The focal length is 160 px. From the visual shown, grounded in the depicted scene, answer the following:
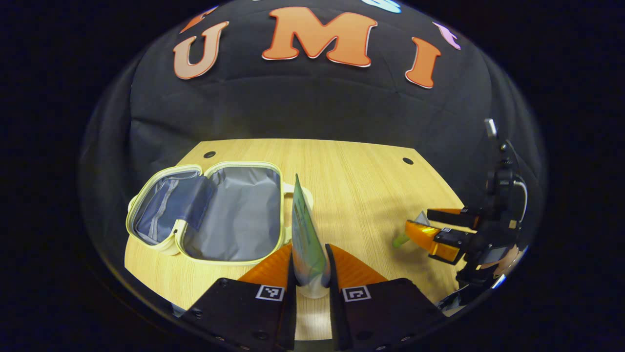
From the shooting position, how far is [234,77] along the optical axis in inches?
16.39

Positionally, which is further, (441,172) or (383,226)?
(441,172)

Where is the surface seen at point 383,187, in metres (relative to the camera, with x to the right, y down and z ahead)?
(0.237, 0.029, 0.480)

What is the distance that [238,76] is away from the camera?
0.415 m

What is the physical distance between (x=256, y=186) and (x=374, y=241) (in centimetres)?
36.2

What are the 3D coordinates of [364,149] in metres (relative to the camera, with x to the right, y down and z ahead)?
(0.237, -0.152, 0.668)

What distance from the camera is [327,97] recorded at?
513 millimetres

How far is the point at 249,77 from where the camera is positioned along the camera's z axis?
433 millimetres

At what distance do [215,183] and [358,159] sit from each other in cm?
52.2

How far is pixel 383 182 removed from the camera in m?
0.499

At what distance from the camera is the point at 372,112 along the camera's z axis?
22.16 inches

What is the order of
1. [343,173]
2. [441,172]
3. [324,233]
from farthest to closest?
1. [441,172]
2. [343,173]
3. [324,233]

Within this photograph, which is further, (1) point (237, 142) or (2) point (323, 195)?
(1) point (237, 142)

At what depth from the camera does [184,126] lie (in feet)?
1.779

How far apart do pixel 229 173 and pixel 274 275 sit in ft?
1.352

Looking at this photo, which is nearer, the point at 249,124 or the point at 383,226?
the point at 383,226

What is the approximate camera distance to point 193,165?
401mm

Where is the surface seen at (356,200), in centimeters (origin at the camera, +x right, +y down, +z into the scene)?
(12.9, 6.8, 43.0)

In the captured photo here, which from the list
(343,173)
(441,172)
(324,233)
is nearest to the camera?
(324,233)

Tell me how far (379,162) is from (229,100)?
68.4 centimetres

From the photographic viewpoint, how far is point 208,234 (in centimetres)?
28.7

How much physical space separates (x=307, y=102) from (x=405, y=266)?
26.22 inches

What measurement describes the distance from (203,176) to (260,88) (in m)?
0.416
